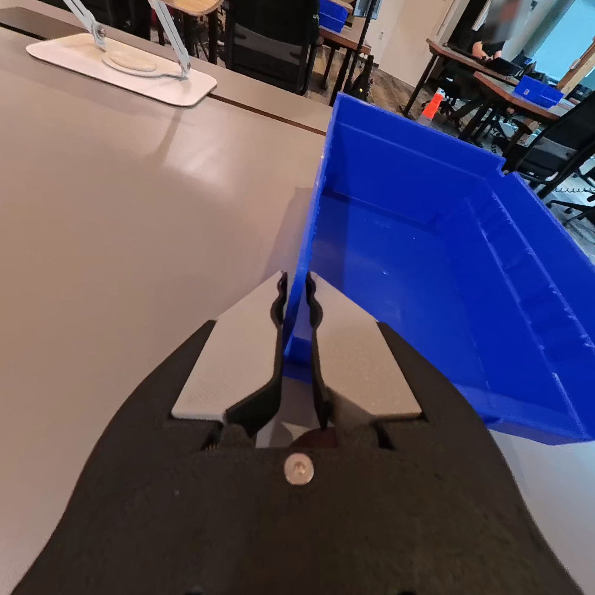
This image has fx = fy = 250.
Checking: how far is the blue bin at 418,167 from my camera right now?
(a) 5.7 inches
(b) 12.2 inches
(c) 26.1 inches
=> b
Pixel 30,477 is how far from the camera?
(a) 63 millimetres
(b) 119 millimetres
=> b
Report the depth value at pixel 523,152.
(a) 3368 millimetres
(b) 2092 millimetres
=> b
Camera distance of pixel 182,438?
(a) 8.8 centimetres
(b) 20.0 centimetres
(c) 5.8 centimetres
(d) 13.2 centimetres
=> c
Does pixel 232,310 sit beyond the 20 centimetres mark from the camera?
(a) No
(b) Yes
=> a
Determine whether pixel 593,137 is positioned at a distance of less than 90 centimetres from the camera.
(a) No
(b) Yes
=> a
